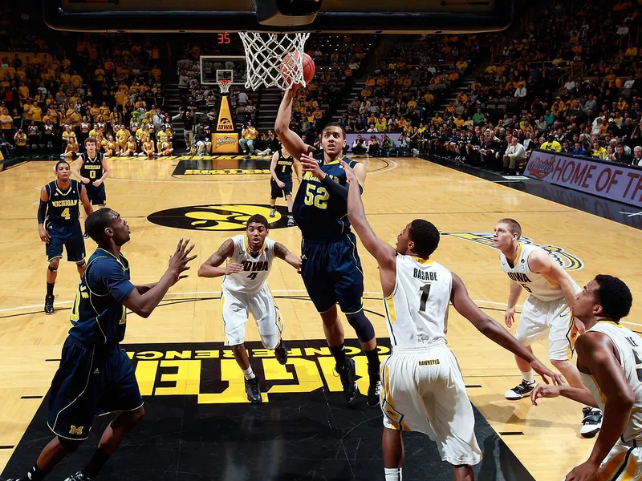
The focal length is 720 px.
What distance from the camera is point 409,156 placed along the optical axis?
27.0 metres

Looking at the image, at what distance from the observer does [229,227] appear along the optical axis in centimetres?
1262

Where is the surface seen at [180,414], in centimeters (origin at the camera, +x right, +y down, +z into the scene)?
(-108, 134, 552)

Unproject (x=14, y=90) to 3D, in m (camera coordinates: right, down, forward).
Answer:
(-11.73, -5.74, 27.42)

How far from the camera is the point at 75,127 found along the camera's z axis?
27.5m

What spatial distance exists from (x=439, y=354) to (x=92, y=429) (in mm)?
2791

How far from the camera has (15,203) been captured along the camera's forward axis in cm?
1530

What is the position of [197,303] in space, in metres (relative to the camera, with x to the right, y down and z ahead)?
(-1.42, 0.73, 8.27)

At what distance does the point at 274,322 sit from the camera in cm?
589

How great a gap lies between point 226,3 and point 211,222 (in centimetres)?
830

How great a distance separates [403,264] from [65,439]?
2231 millimetres

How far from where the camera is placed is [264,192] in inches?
677

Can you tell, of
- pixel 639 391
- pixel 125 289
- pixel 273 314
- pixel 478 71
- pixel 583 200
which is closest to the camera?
pixel 639 391

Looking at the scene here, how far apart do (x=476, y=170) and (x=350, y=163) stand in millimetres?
16818

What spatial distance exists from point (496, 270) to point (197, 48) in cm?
2553

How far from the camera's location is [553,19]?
30.4m

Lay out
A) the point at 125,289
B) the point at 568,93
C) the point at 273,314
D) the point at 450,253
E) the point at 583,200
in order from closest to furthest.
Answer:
the point at 125,289
the point at 273,314
the point at 450,253
the point at 583,200
the point at 568,93

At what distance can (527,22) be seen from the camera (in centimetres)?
3266

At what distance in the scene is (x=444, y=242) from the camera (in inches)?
453

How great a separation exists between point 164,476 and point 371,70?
102 ft

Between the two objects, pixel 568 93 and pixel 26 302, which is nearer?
pixel 26 302
